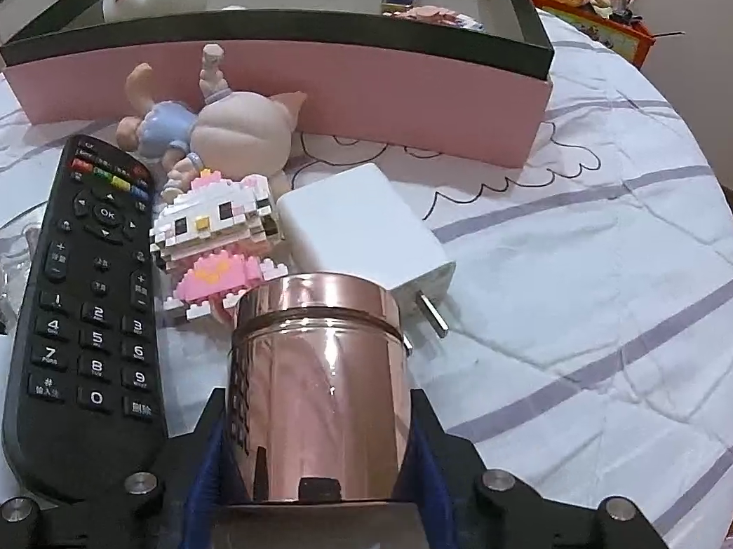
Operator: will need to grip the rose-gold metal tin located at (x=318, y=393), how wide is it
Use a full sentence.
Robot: The rose-gold metal tin located at (x=318, y=393) has a width of 1.6 inches.
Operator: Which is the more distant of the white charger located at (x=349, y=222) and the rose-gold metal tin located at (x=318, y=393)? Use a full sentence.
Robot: Between the white charger located at (x=349, y=222) and the rose-gold metal tin located at (x=318, y=393), the greater distance from the camera belongs to the white charger.
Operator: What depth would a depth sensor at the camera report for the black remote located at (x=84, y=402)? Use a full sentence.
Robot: Relative to the camera, the black remote located at (x=84, y=402) sits at a depth of 3.4 inches.
